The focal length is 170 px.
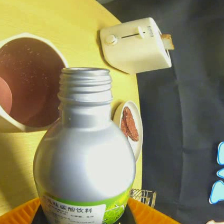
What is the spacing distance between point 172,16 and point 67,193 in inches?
37.48

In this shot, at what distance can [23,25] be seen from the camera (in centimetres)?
24.8

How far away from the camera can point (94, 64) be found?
0.439 meters

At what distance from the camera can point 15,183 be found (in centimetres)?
19.9

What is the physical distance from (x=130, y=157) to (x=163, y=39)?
512mm

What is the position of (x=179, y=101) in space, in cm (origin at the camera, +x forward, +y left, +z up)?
(71.0, -29.5, 5.7)

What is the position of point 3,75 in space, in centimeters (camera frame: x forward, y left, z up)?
(19.0, 13.8, 5.9)

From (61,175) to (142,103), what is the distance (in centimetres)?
71.9

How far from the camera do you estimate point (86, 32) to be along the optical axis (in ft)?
1.370

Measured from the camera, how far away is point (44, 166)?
0.079m

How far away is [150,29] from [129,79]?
0.248 metres

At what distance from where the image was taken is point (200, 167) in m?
0.652

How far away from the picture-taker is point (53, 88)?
0.583 ft

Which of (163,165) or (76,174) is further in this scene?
(163,165)

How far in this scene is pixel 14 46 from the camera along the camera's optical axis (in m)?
0.138

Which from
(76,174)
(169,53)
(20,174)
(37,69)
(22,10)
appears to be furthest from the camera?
(169,53)

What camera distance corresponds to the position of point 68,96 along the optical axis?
0.080m

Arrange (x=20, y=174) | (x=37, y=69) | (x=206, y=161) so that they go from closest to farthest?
(x=37, y=69)
(x=20, y=174)
(x=206, y=161)

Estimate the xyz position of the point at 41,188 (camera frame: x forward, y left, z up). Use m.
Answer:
(0.081, 0.038, -0.048)

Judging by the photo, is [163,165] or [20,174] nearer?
[20,174]

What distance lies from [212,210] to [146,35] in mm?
871

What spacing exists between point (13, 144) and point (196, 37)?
33.73 inches

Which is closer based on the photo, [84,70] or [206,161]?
[84,70]
